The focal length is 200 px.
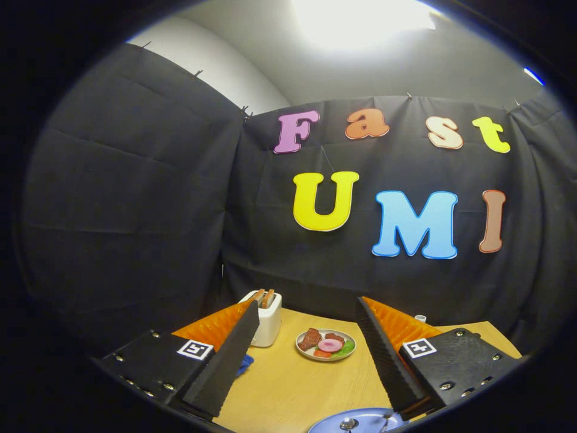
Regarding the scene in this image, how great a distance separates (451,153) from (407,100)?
433 mm

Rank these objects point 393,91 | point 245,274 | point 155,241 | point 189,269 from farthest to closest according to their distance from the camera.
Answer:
1. point 393,91
2. point 245,274
3. point 189,269
4. point 155,241

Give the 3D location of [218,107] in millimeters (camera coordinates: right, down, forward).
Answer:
(-454, -772, 988)

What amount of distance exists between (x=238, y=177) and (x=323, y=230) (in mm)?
667

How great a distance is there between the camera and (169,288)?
2.603 feet

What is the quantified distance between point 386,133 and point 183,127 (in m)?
1.01

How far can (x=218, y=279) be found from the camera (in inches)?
44.78

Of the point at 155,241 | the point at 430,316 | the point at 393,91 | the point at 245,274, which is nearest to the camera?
the point at 430,316

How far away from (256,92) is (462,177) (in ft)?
6.69

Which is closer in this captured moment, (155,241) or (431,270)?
(431,270)

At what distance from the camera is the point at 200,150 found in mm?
949

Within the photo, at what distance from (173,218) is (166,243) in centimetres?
14.0

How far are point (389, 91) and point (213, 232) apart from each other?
2451 millimetres

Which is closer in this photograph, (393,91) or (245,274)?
(245,274)

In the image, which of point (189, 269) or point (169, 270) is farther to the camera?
point (189, 269)

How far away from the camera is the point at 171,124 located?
2.408ft

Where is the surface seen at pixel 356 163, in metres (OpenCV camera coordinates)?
(0.309, -0.285, 0.851)

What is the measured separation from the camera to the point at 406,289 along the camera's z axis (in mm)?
646

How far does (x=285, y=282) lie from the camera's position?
931 millimetres

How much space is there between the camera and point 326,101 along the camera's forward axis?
3.283 feet

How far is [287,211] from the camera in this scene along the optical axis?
0.99m

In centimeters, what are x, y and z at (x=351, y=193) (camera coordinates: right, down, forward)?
(27.8, -12.1, 84.3)

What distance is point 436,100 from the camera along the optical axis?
64.3 cm
